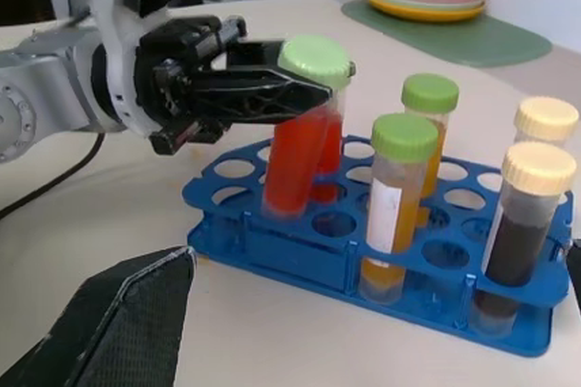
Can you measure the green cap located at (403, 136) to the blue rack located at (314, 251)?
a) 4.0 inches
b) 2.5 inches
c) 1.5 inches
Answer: a
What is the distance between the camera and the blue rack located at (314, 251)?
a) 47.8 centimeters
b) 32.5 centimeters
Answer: b
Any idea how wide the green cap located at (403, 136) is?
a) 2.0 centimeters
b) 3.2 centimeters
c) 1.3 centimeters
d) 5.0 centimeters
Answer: b
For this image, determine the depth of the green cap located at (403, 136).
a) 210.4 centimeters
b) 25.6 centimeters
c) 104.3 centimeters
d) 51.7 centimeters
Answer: b
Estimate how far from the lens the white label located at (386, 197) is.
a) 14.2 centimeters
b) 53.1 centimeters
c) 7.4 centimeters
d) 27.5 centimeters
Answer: d
